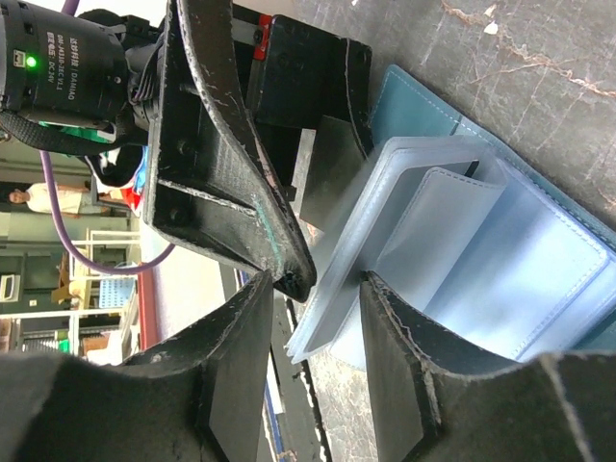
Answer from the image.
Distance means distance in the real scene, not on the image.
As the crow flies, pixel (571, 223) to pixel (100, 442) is 0.14 metres.
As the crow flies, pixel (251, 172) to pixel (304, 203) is 0.08 metres.
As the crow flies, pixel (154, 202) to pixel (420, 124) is 0.12 metres.
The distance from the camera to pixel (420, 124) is 0.19 metres.
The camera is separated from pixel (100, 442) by 0.04 metres.
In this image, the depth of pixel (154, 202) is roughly 0.18 metres.
